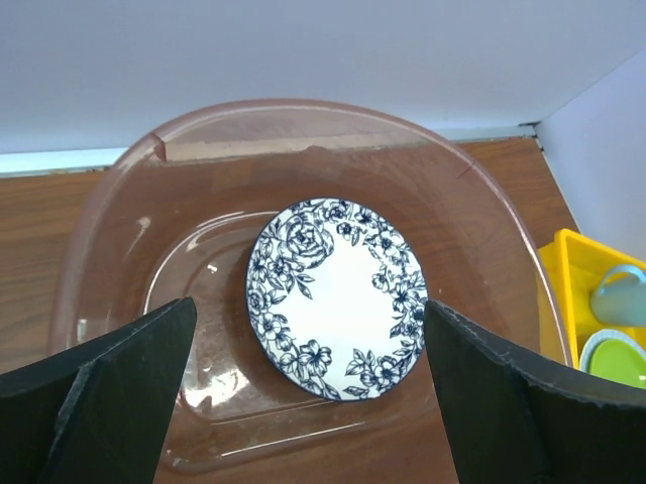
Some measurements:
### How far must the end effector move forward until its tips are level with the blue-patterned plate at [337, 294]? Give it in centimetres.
16.2 centimetres along the approach axis.

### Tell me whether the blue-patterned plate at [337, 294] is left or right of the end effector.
The answer is right.

